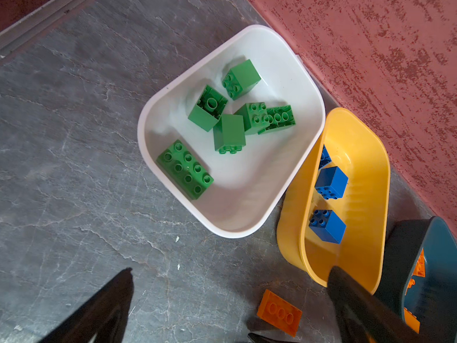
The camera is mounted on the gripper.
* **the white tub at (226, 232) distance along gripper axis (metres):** 0.08
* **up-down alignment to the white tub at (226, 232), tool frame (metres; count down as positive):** 0.05
